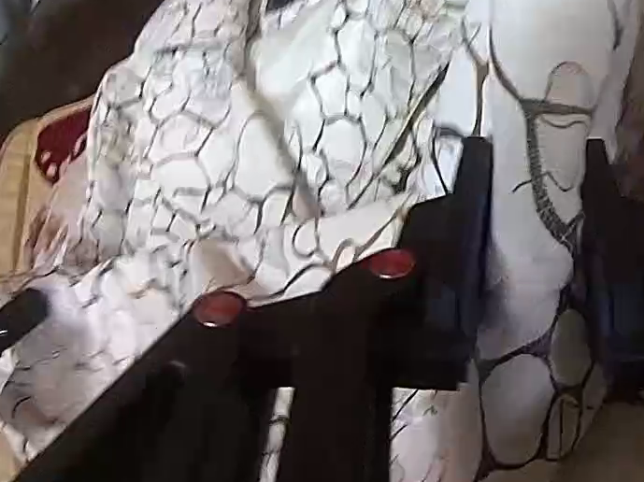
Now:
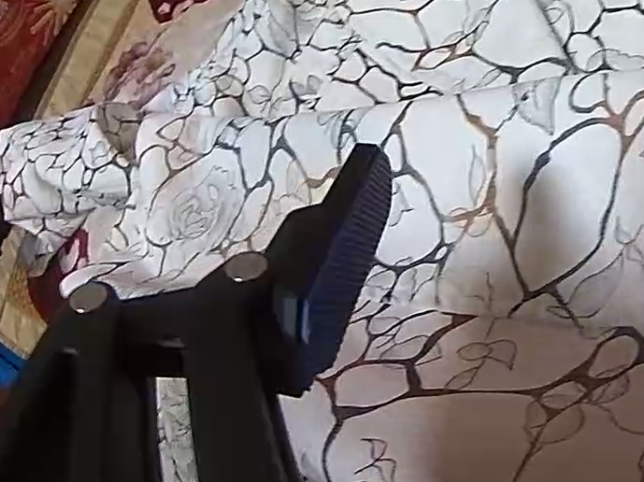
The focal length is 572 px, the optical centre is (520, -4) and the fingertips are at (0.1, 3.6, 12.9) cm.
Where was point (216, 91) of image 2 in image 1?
[77, 258]
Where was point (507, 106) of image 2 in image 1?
[256, 253]
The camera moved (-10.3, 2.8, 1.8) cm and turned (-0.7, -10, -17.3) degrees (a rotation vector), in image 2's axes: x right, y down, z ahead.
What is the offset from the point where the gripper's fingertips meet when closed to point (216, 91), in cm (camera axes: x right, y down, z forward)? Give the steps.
Match in image 1: (77, 258)
Lens distortion: too large to triangulate
Depth ≈ 31.2 cm
Right of the camera ≈ -18.7 cm
Down from the camera ≈ 5.8 cm
Offset = (right, down, depth) - fingertips = (-18.7, 5.8, 31.2) - (0.1, 3.6, 12.9) = (-18.8, 2.2, 18.3) cm
Between the fingers? no
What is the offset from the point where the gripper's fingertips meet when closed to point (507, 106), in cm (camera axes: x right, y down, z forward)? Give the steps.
Match in image 1: (256, 253)
Lens distortion: too large to triangulate
Depth ≈ 20.8 cm
Right of the camera = (x - centre x) · depth / focal length = (507 - 520) · 20.8 / 572 = -0.5 cm
Down from the camera = (y - centre y) · depth / focal length = (106 - (-4)) · 20.8 / 572 = 4.0 cm
Offset = (right, down, depth) - fingertips = (-0.5, 4.0, 20.8) - (0.1, 3.6, 12.9) = (-0.6, 0.4, 7.9) cm
Between the fingers? no
